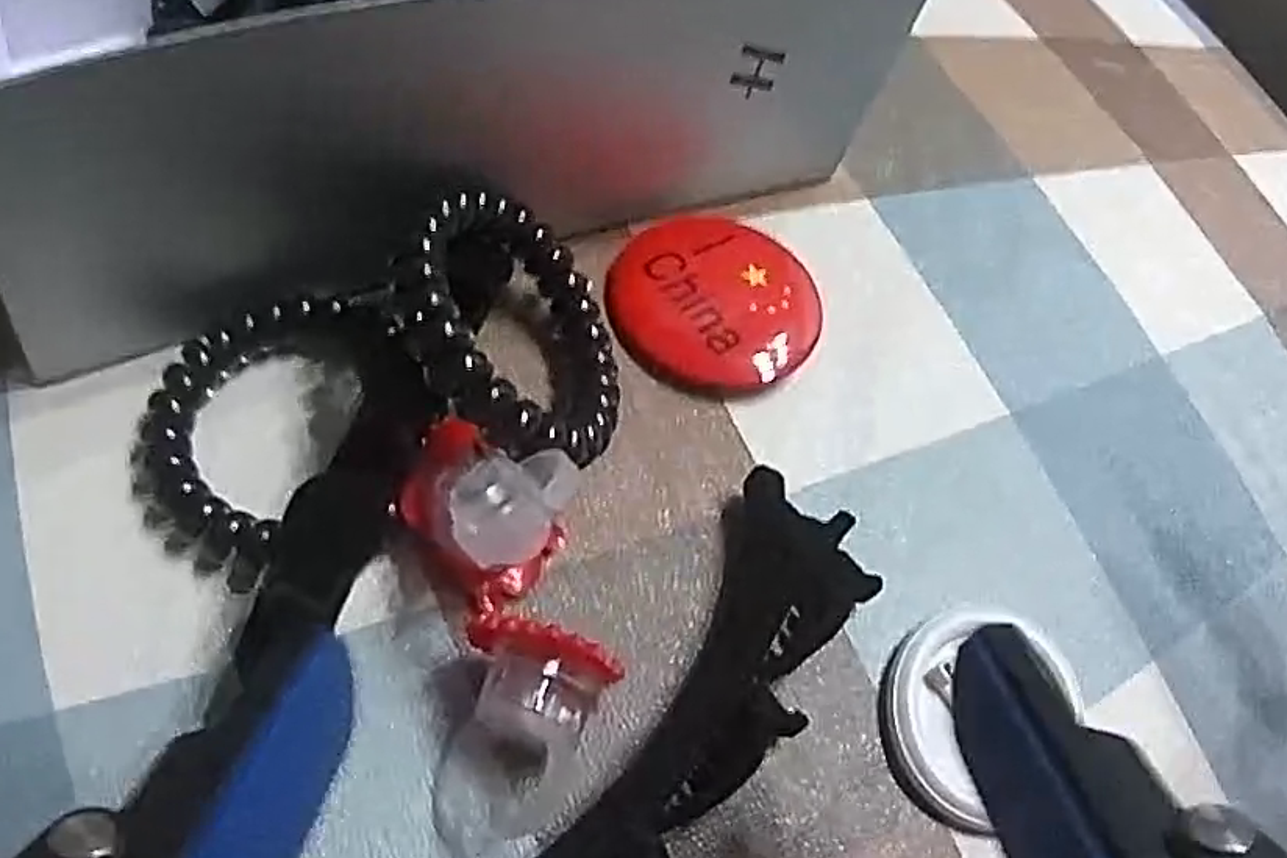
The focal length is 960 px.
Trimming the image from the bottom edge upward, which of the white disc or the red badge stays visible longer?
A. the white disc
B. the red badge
B

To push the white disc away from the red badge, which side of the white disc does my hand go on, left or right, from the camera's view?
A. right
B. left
B

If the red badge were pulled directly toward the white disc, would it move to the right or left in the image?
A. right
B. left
A

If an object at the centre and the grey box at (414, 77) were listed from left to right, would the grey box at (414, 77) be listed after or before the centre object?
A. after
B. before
B

